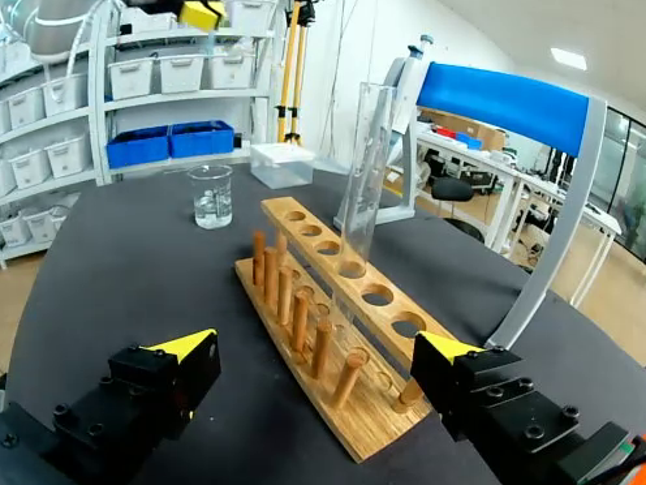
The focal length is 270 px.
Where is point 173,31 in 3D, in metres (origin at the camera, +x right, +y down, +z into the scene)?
(-0.871, -1.234, 1.076)

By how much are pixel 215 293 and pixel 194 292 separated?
2.4 cm

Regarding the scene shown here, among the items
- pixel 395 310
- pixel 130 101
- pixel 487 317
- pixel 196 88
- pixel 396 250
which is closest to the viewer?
pixel 395 310

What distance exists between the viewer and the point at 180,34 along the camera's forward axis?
1110mm

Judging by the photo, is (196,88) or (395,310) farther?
(196,88)

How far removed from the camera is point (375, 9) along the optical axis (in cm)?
209.0

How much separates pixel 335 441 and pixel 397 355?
0.285ft

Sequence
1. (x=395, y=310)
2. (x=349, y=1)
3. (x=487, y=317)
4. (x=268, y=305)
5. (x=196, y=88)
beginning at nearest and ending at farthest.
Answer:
(x=395, y=310) < (x=268, y=305) < (x=487, y=317) < (x=196, y=88) < (x=349, y=1)

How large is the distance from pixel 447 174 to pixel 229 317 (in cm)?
328.4

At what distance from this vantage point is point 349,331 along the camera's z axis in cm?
23.0

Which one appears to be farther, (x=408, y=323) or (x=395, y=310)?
(x=408, y=323)

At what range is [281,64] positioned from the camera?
59.87 inches

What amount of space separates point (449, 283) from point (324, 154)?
259.9 cm

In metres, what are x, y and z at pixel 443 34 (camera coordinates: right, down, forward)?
(1.639, -2.777, 2.640)

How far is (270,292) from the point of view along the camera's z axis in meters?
0.24

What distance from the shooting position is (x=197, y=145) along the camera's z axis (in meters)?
1.50

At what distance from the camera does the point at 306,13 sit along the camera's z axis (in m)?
1.41

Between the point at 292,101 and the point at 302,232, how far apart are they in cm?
222.3

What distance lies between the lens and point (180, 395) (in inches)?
2.51

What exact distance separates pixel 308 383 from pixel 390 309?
0.279 feet

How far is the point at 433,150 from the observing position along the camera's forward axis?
310.2cm

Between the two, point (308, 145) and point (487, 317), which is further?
point (308, 145)

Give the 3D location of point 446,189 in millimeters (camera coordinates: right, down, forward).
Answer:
(706, -300, 1446)
